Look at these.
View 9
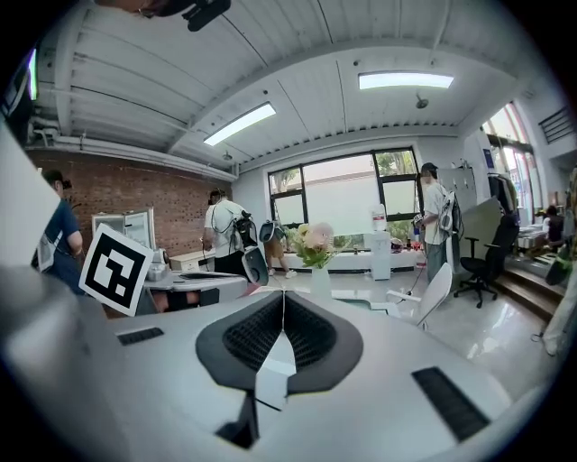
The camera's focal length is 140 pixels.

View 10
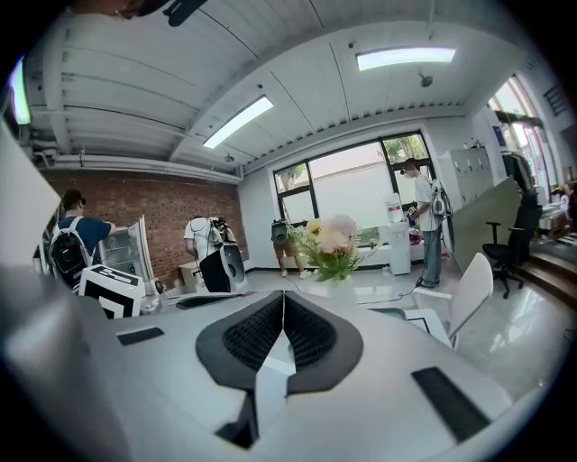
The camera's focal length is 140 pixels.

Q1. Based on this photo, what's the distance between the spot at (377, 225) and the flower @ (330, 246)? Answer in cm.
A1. 290 cm.

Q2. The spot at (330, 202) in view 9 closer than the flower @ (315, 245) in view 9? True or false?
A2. False.

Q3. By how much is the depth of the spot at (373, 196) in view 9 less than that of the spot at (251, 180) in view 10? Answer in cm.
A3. 86 cm.

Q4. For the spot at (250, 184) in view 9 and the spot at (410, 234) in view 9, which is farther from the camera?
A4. The spot at (250, 184) in view 9.

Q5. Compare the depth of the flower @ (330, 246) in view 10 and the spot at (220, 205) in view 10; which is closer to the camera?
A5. The flower @ (330, 246) in view 10.

